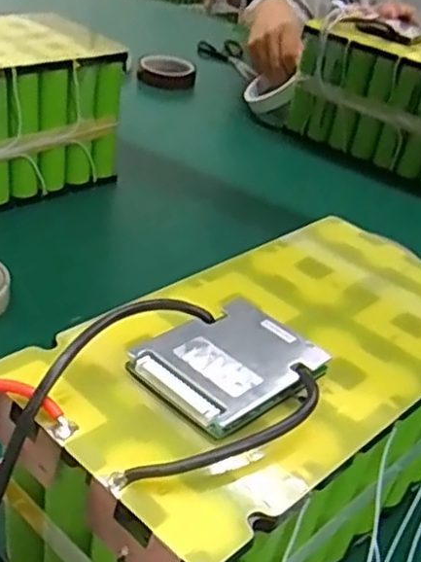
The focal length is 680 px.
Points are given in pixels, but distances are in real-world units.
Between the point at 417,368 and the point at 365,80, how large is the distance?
617 mm

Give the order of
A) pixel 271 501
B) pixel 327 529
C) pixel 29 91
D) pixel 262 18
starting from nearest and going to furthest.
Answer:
pixel 271 501 < pixel 327 529 < pixel 29 91 < pixel 262 18

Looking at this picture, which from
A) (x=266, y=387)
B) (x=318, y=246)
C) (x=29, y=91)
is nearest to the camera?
(x=266, y=387)

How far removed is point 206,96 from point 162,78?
0.238 feet

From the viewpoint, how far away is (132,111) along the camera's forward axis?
106.7cm

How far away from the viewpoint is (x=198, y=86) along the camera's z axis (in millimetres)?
1105

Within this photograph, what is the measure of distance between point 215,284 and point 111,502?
0.527 feet

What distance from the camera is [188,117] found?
1.083m

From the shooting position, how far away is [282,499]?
264mm

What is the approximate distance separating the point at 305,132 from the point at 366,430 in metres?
0.715

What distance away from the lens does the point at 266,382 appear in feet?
0.996

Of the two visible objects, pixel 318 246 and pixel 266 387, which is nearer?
pixel 266 387

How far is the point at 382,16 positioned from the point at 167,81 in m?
0.325

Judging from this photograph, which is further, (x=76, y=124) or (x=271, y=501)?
(x=76, y=124)

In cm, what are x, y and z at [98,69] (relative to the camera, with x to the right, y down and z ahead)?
(-11.2, -20.8, 71.0)

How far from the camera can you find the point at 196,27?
1.446 metres

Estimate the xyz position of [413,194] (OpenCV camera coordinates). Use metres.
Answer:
(0.257, -0.106, 0.904)

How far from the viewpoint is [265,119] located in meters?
1.003

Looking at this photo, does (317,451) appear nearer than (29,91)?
Yes

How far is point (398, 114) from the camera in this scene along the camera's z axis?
2.882ft

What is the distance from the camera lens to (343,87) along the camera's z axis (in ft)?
2.974

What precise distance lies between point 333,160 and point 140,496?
77.3 centimetres

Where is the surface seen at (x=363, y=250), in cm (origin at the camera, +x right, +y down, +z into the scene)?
(9.7, -1.8, 44.8)
